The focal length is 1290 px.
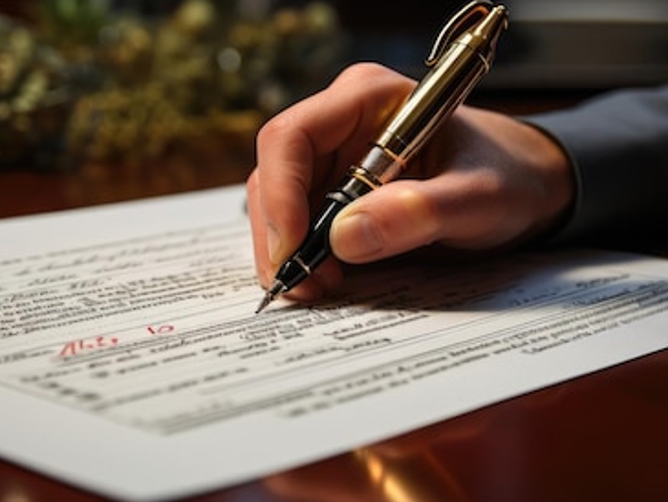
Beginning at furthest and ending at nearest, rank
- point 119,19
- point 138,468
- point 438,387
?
point 119,19 → point 438,387 → point 138,468

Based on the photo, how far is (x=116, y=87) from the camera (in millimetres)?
1133

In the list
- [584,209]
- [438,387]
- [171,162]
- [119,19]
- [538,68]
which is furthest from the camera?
[538,68]

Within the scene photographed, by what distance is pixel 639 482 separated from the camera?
40 cm

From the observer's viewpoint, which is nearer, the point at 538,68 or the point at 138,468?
the point at 138,468

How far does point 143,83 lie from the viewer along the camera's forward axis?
45.7 inches

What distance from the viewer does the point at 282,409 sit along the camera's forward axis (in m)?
0.44

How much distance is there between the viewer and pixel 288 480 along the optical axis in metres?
0.39

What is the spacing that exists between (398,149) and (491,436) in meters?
0.21

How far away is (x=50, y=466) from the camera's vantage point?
38cm

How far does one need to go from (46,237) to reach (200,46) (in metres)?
0.52

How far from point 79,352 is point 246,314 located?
0.10 meters

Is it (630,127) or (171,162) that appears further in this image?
(171,162)

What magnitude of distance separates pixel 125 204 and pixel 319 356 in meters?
0.38

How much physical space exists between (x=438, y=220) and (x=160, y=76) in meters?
0.62

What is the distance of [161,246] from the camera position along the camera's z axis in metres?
0.71

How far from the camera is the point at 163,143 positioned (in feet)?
3.66

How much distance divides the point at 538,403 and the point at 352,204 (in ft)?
0.50

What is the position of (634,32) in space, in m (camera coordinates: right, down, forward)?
(0.48, -0.35, 2.12)

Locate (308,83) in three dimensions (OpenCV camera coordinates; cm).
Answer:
(-3, -17, 130)

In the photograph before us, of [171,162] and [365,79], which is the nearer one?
[365,79]

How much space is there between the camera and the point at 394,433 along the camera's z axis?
1.40ft

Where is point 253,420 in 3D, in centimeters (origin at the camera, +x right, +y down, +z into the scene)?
(-3, 6, 43)
